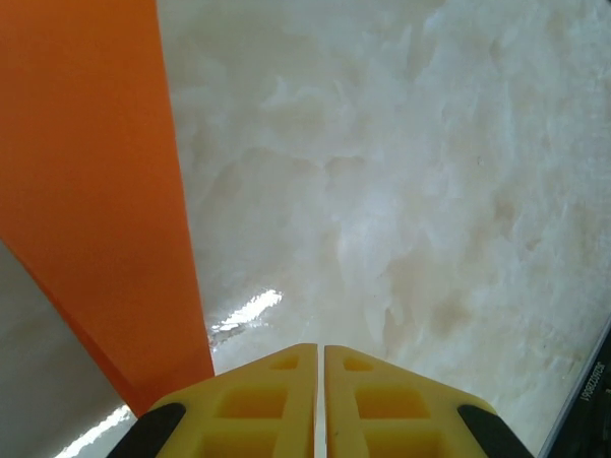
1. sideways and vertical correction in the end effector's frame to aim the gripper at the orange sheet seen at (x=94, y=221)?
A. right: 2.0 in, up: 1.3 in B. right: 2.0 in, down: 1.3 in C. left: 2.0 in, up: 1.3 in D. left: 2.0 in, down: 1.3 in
C
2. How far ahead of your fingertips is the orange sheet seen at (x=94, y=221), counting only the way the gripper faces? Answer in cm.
0.9 cm
